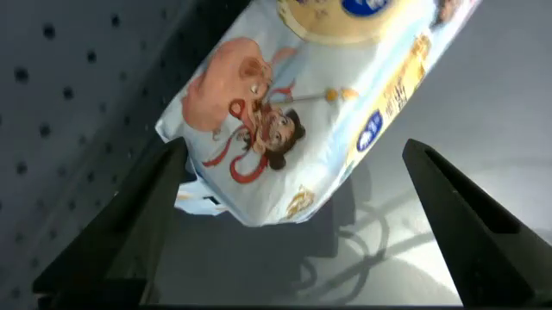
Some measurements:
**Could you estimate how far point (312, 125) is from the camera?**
Maybe 12.4 cm.

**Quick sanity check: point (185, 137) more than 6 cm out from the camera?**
yep

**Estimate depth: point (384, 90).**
Close to 13.9 cm.

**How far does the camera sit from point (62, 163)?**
Roughly 21.9 cm from the viewpoint.

